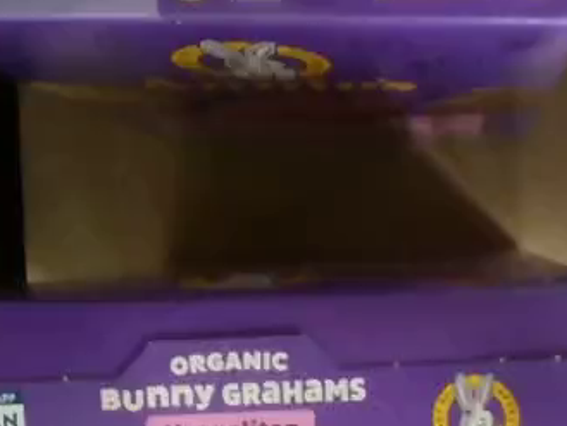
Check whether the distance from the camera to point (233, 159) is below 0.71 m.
yes
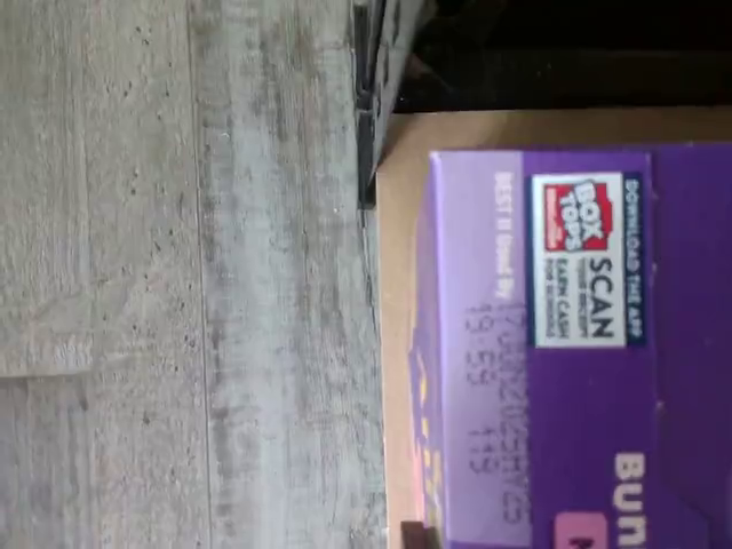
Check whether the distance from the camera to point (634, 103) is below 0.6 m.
yes
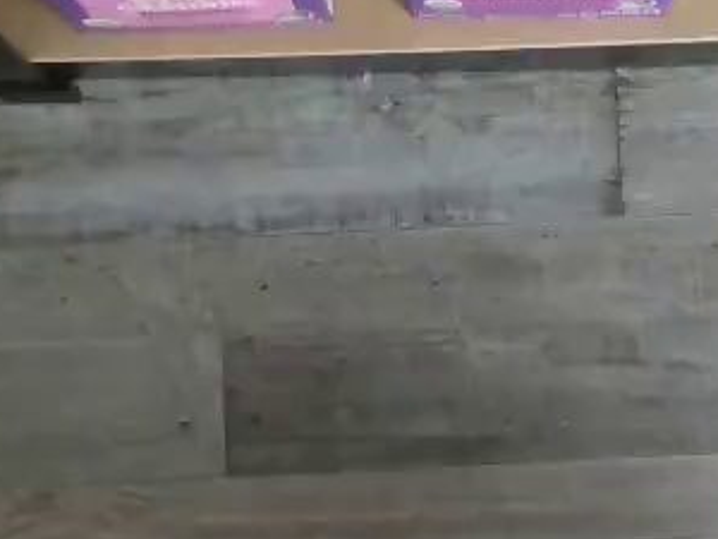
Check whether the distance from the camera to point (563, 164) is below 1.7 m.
yes
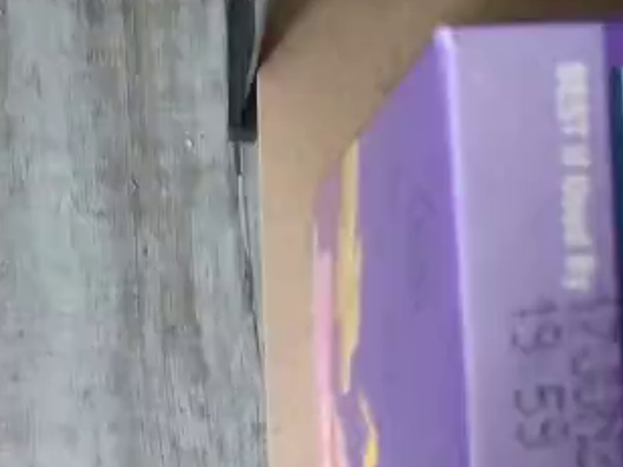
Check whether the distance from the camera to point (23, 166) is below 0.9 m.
yes
